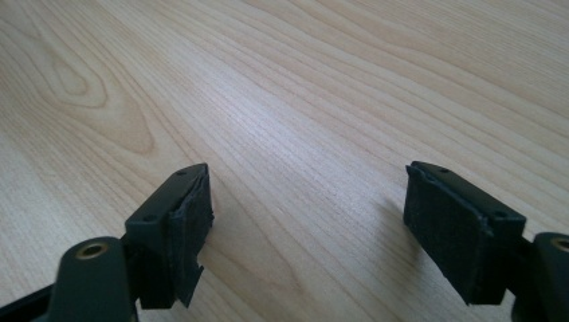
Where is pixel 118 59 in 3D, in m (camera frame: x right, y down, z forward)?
(-0.085, -0.052, 0.149)

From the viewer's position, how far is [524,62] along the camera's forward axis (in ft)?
0.48

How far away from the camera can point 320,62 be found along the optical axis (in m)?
0.15

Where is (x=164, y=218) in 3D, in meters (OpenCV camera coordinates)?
(-0.026, 0.012, 0.063)

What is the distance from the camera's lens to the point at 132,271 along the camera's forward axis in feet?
0.20

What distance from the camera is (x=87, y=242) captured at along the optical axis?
62 mm

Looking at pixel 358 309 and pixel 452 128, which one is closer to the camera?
pixel 358 309

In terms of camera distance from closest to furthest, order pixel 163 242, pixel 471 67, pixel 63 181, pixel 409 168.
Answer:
pixel 163 242 → pixel 409 168 → pixel 63 181 → pixel 471 67

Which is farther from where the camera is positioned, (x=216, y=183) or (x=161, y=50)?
(x=161, y=50)

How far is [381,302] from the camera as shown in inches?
3.69

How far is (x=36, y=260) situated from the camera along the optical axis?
100 mm

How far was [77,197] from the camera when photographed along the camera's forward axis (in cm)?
11.1

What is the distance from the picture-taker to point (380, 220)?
0.11m

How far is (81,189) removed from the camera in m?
0.11

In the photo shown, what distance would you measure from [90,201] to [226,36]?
104 millimetres

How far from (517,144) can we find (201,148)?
0.13 m

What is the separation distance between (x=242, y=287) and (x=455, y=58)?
0.490ft

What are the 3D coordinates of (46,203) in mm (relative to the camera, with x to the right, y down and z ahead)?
(-91, 16, 110)

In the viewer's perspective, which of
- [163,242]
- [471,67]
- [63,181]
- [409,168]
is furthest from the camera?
[471,67]

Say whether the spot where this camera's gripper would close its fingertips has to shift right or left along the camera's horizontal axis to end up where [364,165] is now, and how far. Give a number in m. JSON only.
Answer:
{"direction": "right", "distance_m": 0.024}

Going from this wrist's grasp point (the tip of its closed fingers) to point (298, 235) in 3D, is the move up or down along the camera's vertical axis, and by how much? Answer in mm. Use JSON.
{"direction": "down", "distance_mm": 20}

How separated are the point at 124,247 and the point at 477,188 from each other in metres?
0.08

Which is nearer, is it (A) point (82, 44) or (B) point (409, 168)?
(B) point (409, 168)

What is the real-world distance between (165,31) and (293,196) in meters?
0.12

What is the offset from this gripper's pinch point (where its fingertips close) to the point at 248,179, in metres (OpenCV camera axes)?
(-0.023, 0.001, 0.003)

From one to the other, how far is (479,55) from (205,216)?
6.16 inches

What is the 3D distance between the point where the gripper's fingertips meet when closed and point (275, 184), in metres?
0.01
